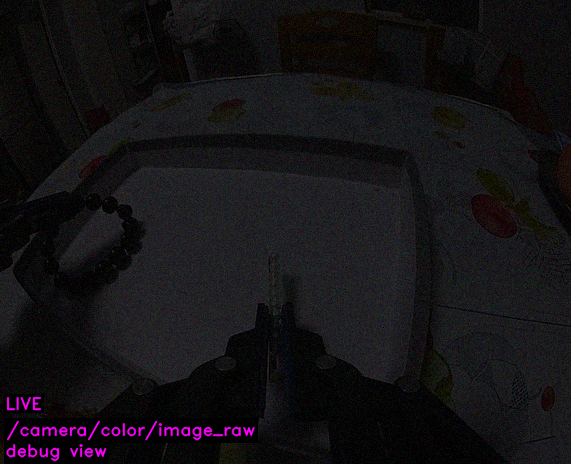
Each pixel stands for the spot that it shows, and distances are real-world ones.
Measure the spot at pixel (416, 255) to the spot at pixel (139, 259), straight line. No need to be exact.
19 centimeters
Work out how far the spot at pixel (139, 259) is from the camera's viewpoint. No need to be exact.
18 centimeters
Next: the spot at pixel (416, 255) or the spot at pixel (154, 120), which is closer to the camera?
the spot at pixel (416, 255)
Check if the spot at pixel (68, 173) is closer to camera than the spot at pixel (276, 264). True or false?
false
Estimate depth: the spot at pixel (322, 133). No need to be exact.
28 centimeters
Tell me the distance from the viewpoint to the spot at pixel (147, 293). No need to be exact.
16 centimeters
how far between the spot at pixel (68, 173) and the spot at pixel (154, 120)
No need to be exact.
17 centimeters
